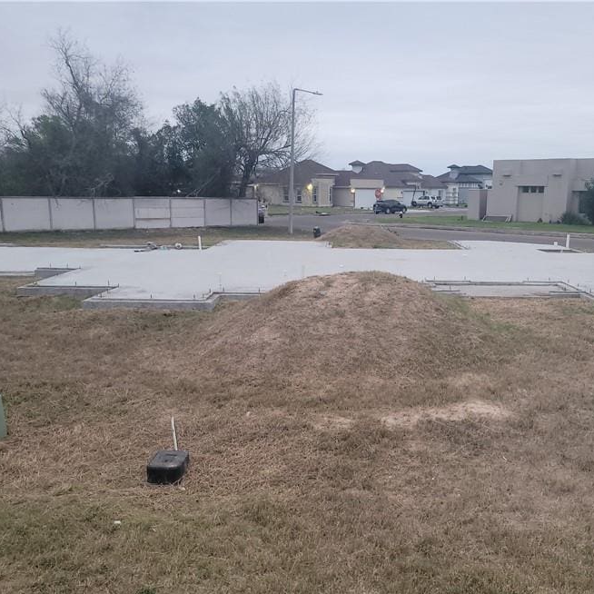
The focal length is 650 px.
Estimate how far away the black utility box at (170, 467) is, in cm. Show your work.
Edge pixels: (146, 467), (187, 467)
Physical size ~ 32.4 cm
Size in pixels = 187 - 146 = 41 px
Distance = focal length * physical size / size in pixels = 650 * 32.4 / 41 = 513.7 cm
